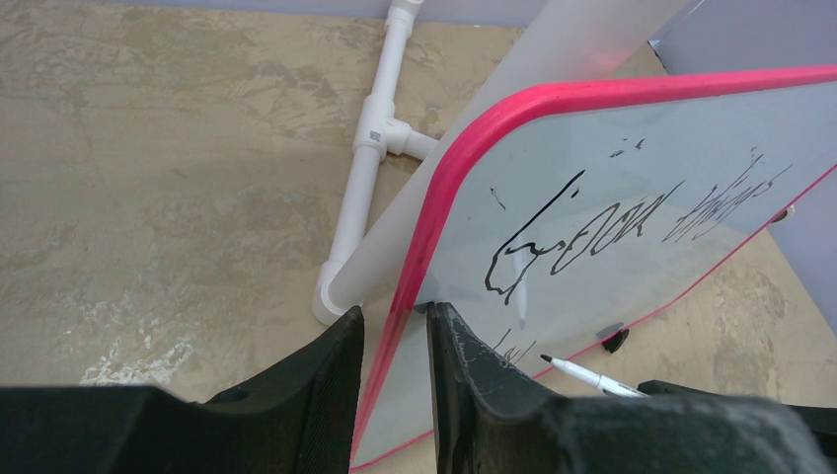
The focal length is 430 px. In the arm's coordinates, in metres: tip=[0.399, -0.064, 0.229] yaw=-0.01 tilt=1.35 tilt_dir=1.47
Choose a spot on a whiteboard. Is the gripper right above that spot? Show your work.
Whiteboard: at (600, 195)
Spot straight below the gripper: (402, 310)
Offset right in the image ~ 0.061 m
Offset up in the image ~ 0.038 m
Image right, in the arm's axes = (cos(yaw), sin(yaw)) = (cos(-0.01), sin(-0.01)) = (1.000, -0.010)
Image up, in the arm's axes = (-sin(yaw), cos(yaw)) = (0.010, 1.000)
Move = offset right * image right + offset up * image up = 0.061 * (1.000, -0.010) + 0.038 * (0.010, 1.000) = (0.061, 0.037) m
Target = tip + move = (0.399, -0.064) + (0.061, 0.037) = (0.460, -0.027) m
Length of the move = sqrt(0.061**2 + 0.037**2) = 0.071 m
Lined up (within 0.02 m)? 0.071 >= 0.02, so no
